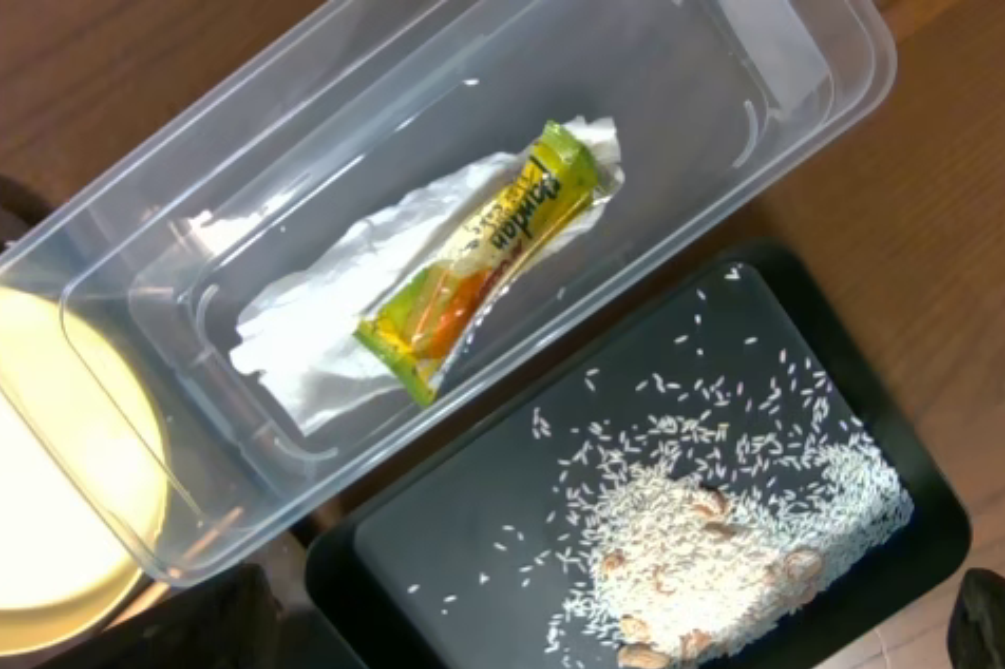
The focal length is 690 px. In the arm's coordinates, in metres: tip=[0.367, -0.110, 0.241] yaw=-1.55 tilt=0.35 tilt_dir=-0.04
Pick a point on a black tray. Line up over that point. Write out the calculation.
Black tray: pixel (457, 655)
Where the gripper would land: (596, 406)
Error right in the picture ≈ -0.073 m
Error up in the picture ≈ -0.134 m
Picture right, in the arm's axes = (cos(yaw), sin(yaw)) = (cos(-1.55), sin(-1.55)) = (0.021, -1.000)
Picture up, in the arm's axes = (-sin(yaw), cos(yaw)) = (1.000, 0.021)
Move = error right × picture right + error up × picture up = -0.073 × (0.021, -1.000) + (-0.134) × (1.000, 0.021) = (-0.136, 0.070) m
Target = tip + move = (0.367, -0.110) + (-0.136, 0.070) = (0.231, -0.040) m
Length of the move = √((-0.136)² + 0.070²) = 0.153 m
Lined up already (within 0.02 m)? 0.153 ≥ 0.02, so no
